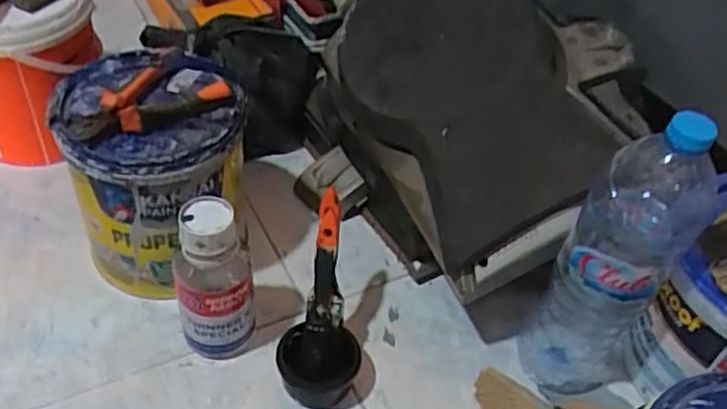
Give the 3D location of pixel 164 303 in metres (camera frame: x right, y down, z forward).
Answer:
(-0.218, 0.108, 0.755)

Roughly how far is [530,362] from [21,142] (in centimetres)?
64.4

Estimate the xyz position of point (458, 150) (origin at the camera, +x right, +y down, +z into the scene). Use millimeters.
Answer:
(90, -52, 671)

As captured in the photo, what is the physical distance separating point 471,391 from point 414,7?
15.22 inches

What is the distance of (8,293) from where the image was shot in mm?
749

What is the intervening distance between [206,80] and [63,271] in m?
0.280

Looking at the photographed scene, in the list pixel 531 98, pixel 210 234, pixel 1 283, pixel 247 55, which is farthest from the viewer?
pixel 247 55

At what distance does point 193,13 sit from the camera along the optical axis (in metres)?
1.017

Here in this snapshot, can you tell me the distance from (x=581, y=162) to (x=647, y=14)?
0.321 metres

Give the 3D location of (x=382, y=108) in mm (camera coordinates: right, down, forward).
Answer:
(19, -96, 704)

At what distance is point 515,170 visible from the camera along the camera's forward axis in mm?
655

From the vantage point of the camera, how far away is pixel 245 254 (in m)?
0.643

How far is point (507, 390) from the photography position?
2.328 feet

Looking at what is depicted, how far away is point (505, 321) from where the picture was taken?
0.758 m

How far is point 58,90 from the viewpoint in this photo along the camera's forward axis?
2.061ft

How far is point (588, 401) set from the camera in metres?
0.712

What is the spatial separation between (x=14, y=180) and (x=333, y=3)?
1.623ft

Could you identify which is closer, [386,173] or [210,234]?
[210,234]

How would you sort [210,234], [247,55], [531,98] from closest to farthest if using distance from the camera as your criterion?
1. [210,234]
2. [531,98]
3. [247,55]

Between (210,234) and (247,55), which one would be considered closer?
(210,234)

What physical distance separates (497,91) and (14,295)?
55.5 centimetres

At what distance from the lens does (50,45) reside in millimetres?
764

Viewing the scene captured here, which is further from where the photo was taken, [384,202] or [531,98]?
[384,202]
